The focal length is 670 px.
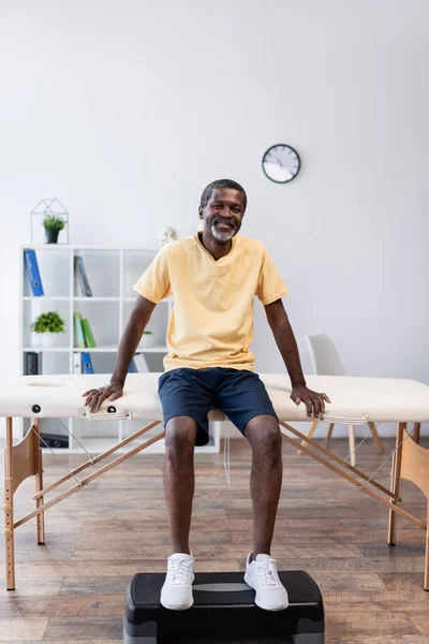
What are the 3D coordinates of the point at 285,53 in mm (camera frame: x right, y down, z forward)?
(401, -1510, 3738)

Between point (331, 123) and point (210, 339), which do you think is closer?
point (210, 339)

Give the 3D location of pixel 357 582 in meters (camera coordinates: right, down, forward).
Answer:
(0.42, 0.77, 1.97)

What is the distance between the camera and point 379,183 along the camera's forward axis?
3822 mm

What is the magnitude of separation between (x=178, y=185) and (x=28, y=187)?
2.73 feet

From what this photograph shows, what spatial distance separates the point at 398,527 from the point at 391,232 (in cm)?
193

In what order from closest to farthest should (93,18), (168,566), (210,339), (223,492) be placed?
(168,566) < (210,339) < (223,492) < (93,18)

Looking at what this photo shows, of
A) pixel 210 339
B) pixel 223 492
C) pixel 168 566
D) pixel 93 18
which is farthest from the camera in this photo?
pixel 93 18

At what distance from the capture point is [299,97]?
376cm

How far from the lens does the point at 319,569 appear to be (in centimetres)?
206

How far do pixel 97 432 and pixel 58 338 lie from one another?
0.57 metres

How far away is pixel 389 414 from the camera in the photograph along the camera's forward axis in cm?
190

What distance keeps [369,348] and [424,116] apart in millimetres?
1368

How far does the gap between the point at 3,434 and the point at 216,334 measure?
222 centimetres

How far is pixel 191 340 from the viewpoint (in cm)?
204

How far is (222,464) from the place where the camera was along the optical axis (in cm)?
331

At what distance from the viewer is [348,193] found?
150 inches

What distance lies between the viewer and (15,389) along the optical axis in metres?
1.96

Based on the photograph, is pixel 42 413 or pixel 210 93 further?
pixel 210 93

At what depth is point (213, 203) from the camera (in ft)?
6.71

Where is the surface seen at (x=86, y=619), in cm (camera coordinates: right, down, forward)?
(-33, 78, 173)

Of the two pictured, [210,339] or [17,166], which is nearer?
[210,339]

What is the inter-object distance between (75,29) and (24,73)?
372mm
